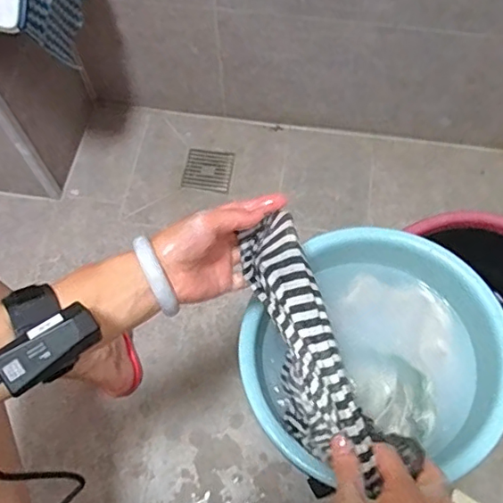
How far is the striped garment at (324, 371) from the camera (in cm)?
50.6
